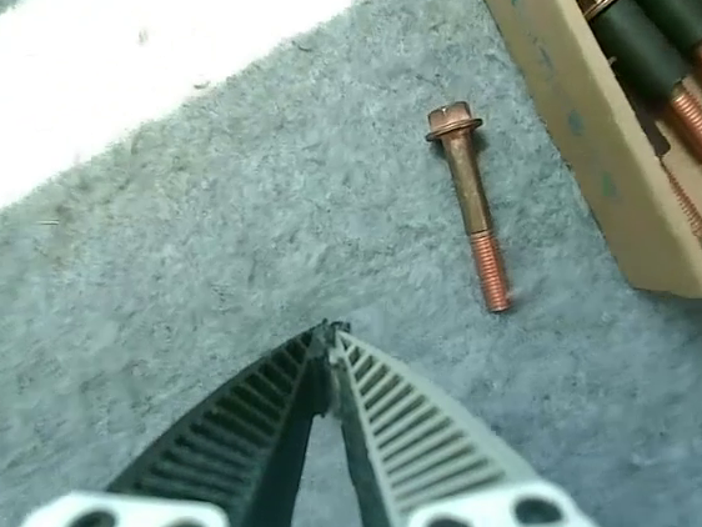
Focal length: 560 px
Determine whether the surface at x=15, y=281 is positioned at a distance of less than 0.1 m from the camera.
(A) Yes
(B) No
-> (B) No
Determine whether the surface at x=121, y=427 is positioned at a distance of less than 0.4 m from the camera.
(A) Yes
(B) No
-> (A) Yes
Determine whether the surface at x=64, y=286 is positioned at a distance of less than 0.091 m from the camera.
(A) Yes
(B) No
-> (B) No
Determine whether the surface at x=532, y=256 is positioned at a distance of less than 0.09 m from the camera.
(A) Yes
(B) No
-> (B) No
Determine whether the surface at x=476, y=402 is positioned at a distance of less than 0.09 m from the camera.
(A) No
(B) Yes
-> (A) No
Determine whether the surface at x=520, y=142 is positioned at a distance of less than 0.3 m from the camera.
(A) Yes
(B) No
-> (A) Yes
